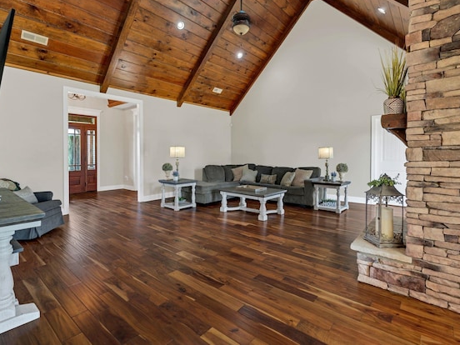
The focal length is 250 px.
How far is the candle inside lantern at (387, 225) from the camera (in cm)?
233.2
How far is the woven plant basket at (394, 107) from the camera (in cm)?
223.0
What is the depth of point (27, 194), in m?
3.712
